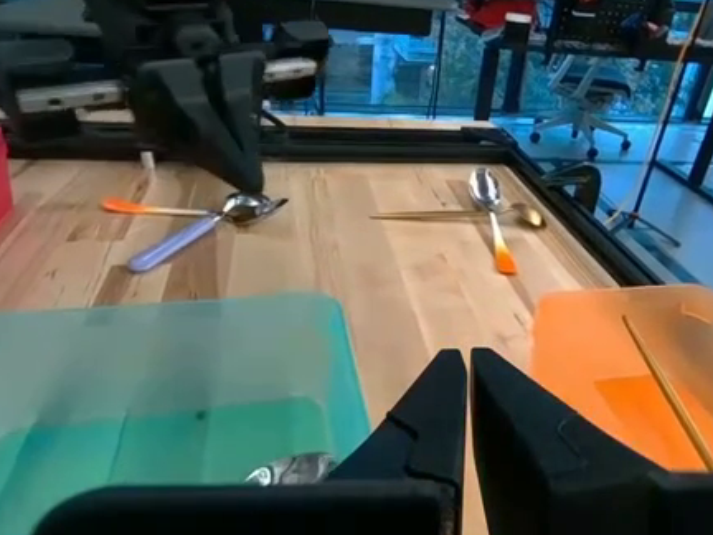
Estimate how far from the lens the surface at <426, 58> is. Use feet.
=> 11.1ft.
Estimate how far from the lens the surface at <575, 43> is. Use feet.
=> 6.8ft.
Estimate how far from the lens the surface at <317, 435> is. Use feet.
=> 1.0ft.
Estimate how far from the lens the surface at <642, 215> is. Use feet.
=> 8.5ft.
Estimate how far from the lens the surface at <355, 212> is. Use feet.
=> 1.8ft.
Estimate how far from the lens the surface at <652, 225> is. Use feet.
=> 8.2ft.
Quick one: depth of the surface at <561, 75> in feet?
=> 10.8ft.
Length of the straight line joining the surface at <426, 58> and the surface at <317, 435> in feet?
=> 11.3ft.
